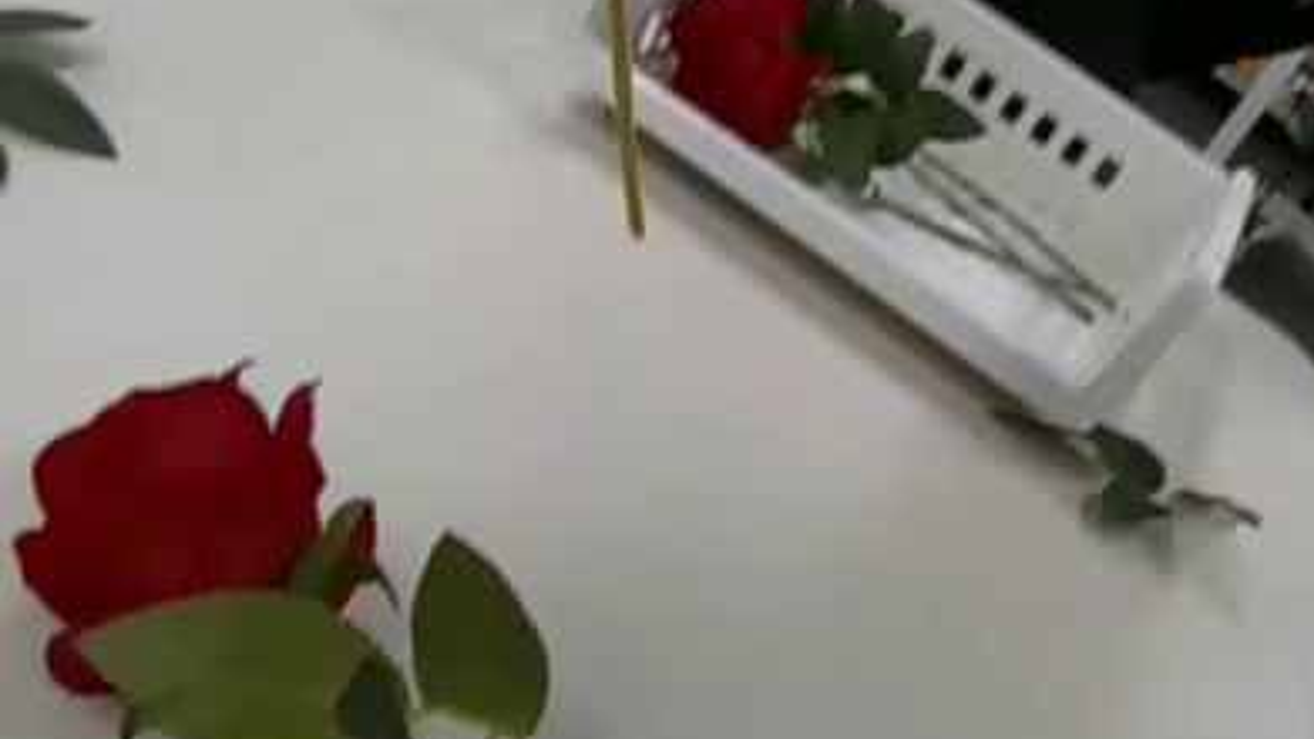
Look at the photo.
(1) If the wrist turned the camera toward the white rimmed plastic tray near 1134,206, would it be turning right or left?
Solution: Right.
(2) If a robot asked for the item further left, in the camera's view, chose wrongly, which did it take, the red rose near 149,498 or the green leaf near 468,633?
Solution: The green leaf.
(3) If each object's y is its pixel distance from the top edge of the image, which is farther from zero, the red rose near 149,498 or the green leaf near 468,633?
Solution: The green leaf.
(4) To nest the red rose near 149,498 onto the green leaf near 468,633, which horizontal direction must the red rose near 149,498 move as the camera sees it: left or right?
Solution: Right.
